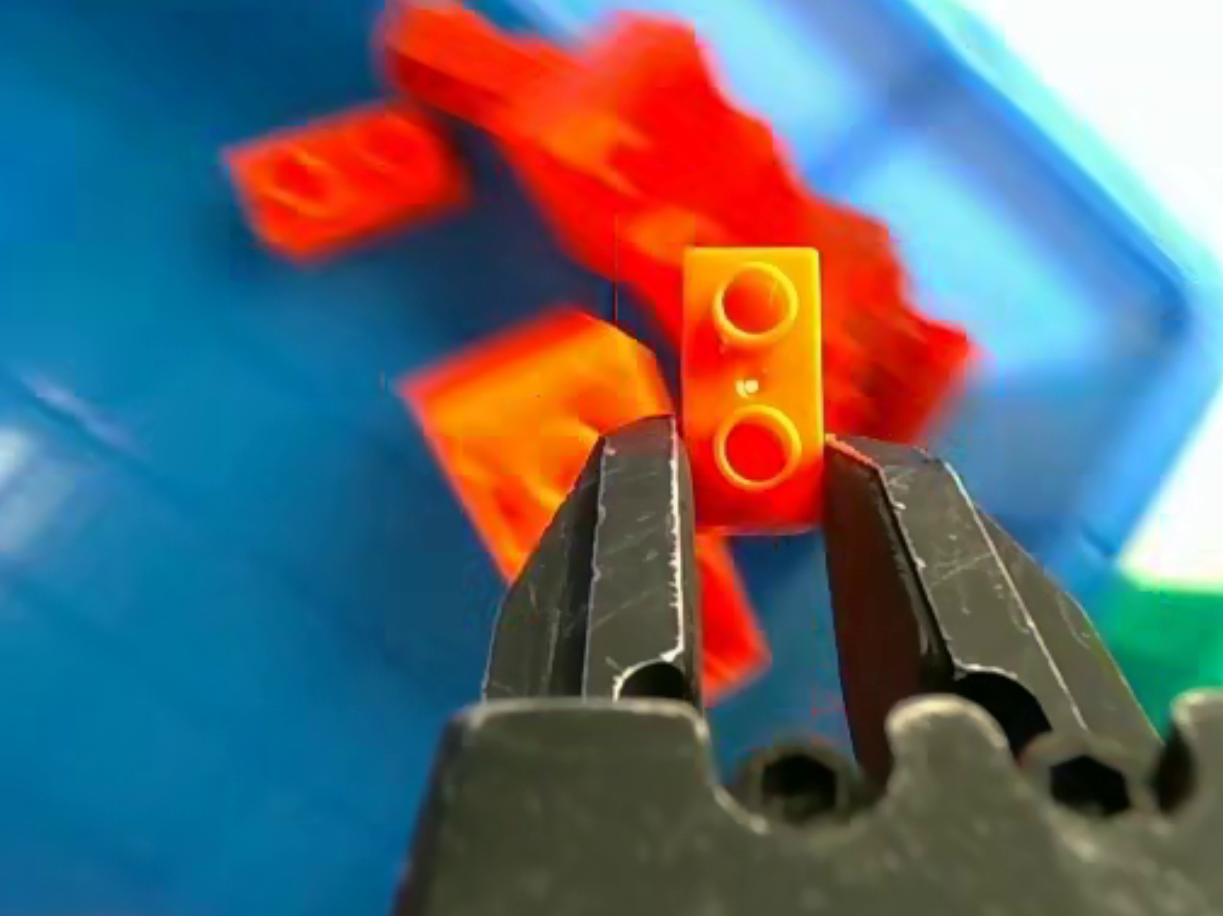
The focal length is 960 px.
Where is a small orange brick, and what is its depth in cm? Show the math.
Position in the image: (749, 369)
Edges: (754, 245), (754, 531)
Apparent size = 531 − 245 = 286 px
True size ≈ 3.3 cm
Depth = focal length × true size / apparent size = 960 × 3.3 / 286 = 11.1 cm
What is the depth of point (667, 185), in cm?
14.7
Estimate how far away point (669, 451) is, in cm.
9.2
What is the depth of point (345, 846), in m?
0.15
